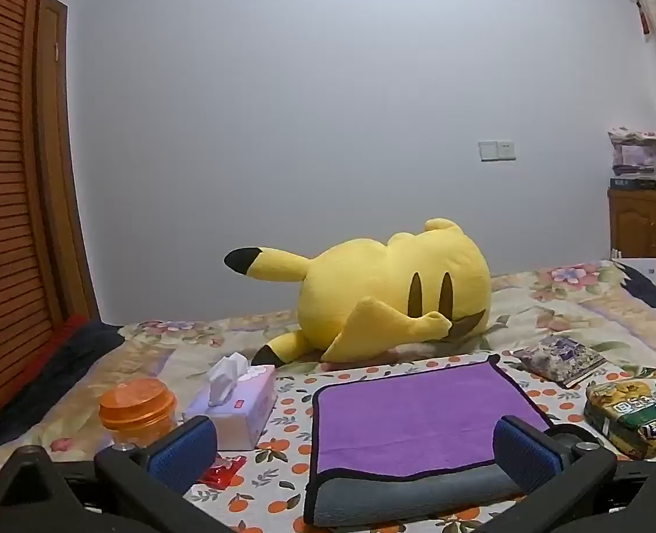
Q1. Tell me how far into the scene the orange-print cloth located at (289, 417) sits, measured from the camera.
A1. Around 0.574 m

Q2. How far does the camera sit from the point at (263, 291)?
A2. Around 1.903 m

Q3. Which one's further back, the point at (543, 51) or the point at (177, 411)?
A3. The point at (543, 51)

